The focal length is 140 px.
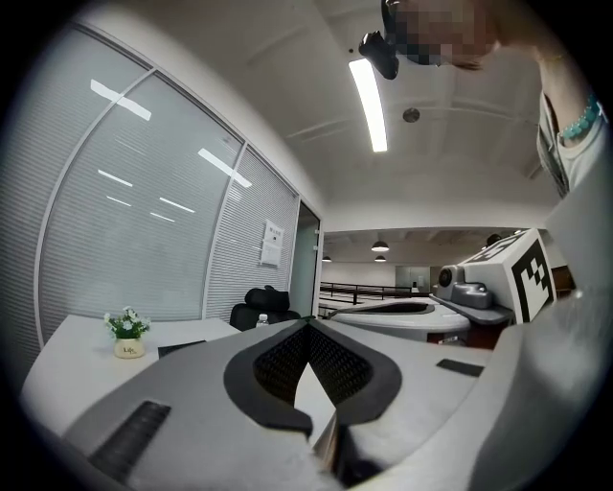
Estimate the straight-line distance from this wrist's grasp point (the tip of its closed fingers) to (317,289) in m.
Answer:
2.819

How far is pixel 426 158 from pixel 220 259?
3797 mm

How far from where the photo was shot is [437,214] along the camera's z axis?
7.068ft

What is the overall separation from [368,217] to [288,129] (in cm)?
214.1

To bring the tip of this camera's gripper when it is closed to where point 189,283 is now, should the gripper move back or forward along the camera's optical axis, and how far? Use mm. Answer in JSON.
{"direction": "forward", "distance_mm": 728}

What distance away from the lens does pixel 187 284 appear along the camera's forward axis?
0.826 meters

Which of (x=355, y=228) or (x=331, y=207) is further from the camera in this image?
(x=331, y=207)

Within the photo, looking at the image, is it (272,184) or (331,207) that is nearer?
(272,184)

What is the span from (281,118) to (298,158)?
69.2 centimetres

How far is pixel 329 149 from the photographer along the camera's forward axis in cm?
252.8

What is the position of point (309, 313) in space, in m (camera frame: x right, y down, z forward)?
(0.043, 1.304, 2.698)

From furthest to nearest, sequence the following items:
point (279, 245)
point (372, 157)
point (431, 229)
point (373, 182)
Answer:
point (373, 182) > point (372, 157) > point (431, 229) > point (279, 245)

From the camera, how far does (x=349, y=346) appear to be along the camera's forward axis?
0.067 meters

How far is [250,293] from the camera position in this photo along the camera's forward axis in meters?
1.071

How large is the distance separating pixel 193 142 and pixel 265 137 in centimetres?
94.7

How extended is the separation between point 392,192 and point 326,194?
1.442m

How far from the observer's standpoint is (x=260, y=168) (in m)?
1.480

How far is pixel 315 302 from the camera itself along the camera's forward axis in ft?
9.030

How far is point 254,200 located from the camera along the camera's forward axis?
141.3cm

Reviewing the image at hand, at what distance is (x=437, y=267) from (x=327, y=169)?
7.036 m

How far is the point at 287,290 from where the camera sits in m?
1.889

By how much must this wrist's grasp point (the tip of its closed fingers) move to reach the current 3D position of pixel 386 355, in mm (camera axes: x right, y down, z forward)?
(28, -4, -58)

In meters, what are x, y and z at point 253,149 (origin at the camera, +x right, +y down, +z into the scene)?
(-0.585, -1.057, 1.327)

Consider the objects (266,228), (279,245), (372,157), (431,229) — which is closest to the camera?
(266,228)

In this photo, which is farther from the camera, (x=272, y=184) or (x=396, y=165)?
(x=396, y=165)

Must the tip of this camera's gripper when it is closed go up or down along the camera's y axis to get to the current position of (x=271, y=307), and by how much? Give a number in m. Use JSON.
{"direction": "down", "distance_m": 0.404}

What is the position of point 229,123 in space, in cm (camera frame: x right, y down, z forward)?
(-74.7, -118.5, 102.6)
